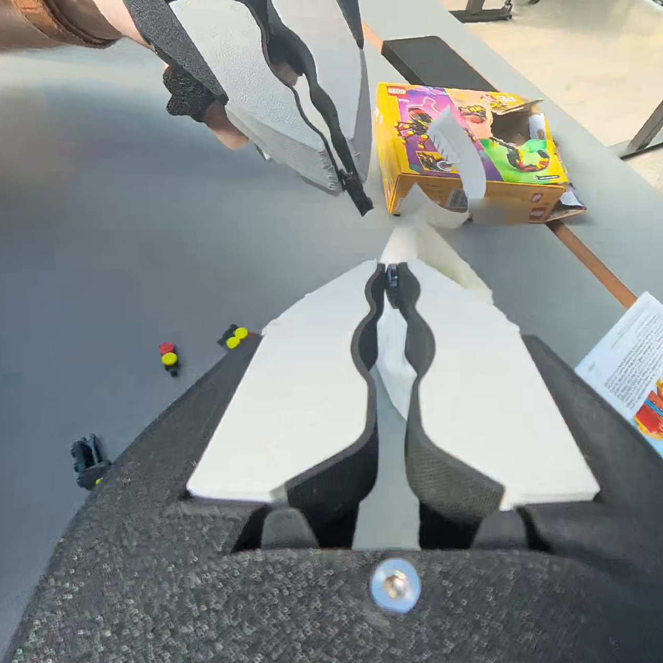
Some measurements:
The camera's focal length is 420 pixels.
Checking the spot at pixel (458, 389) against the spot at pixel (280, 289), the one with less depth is the spot at pixel (458, 389).
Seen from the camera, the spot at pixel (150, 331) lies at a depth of 295 mm.
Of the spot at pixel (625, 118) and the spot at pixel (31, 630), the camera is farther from the spot at pixel (625, 118).
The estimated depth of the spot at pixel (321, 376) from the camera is 86 mm.
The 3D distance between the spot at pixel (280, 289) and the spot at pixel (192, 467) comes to 251 mm.
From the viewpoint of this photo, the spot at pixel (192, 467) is 72 mm away.
